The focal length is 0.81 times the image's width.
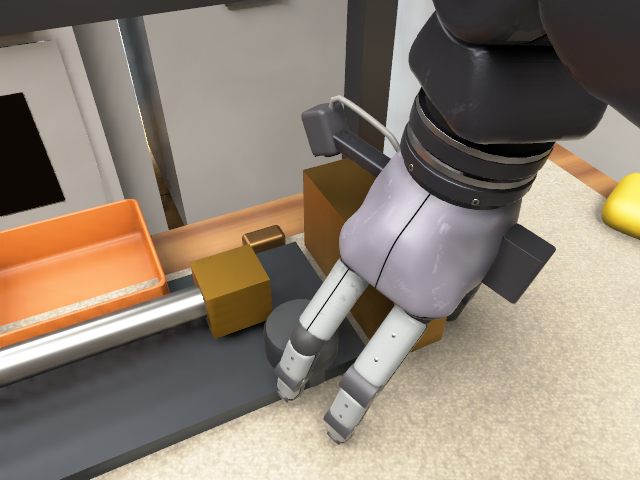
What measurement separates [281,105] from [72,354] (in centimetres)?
133.9

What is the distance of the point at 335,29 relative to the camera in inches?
58.21

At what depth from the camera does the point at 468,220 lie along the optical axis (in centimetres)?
21.9

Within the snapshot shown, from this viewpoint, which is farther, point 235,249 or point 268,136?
point 268,136

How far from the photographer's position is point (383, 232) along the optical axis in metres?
0.227

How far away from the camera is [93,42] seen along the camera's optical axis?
1225 millimetres

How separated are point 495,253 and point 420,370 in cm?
13.6

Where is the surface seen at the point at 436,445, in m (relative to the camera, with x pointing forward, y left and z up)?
(0.306, -0.068, -0.120)

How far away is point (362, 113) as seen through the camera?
0.852 ft

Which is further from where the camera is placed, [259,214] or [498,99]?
[259,214]

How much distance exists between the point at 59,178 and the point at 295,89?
0.688 metres

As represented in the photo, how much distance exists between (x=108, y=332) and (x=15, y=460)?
0.082 m

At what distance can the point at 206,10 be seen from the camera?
1293 millimetres

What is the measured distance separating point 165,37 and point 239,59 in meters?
0.203

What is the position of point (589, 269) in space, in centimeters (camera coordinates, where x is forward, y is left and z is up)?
(41.6, -21.4, -2.3)

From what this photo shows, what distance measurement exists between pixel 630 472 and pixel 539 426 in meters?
0.051

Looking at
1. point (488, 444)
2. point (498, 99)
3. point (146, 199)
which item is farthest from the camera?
point (146, 199)

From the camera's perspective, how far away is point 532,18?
0.148 m

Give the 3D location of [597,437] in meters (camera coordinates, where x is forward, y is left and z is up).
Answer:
(0.310, -0.165, -0.117)

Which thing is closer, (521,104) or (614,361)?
(521,104)

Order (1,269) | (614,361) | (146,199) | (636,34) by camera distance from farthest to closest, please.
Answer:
(146,199)
(1,269)
(614,361)
(636,34)

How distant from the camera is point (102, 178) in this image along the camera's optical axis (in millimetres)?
1376

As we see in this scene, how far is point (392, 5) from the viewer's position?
0.421 m
